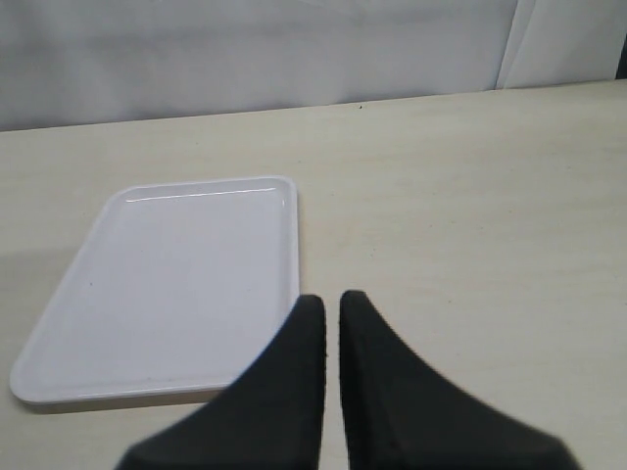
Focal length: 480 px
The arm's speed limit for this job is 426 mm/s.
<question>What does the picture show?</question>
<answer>An empty, shallow white tray sits on a pale wooden surface in front of a light backdrop, with two dark gripper fingers at the bottom edge.</answer>
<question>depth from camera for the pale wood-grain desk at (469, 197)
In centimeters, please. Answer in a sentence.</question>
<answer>The z-distance from the camera to the pale wood-grain desk at (469, 197) is 48.2 centimetres.</answer>
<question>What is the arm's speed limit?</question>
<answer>The arm's speed limit is 426 mm/s.</answer>
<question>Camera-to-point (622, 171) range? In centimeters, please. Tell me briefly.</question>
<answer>The photo places point (622, 171) at a depth of 50.7 centimetres.</answer>
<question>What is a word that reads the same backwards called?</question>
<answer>It is called a palindrome.</answer>
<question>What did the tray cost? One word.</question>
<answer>Unknown</answer>
